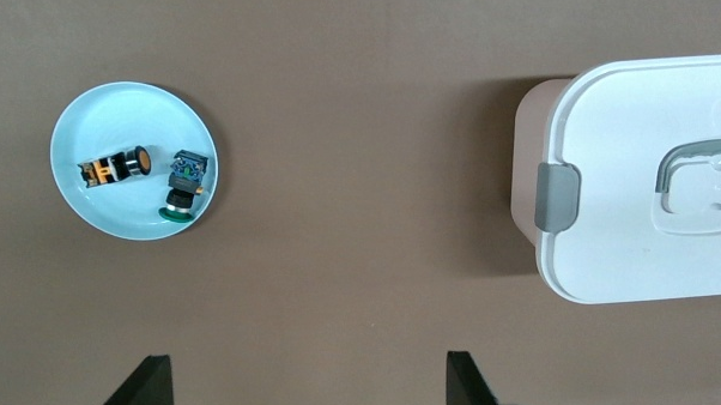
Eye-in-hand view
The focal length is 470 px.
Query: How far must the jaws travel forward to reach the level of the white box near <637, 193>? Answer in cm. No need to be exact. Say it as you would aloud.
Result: Twenty-six centimetres
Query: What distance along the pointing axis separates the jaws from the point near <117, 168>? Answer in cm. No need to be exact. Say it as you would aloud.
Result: Thirty-five centimetres
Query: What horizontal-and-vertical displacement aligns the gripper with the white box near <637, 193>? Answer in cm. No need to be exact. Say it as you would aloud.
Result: Right twenty-eight centimetres / up three centimetres
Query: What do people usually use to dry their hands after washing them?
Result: A towel
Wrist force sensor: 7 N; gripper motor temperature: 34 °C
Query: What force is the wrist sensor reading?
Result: The wrist force sensor reads 7 N.
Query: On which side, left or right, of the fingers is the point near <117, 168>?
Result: Left
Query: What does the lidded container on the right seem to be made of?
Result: Plastic
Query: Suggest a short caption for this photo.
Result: Tabletop seen from a robot gripper
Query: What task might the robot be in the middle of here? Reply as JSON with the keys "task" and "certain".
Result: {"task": "possibly moving small items between a plate and a storage container", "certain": false}
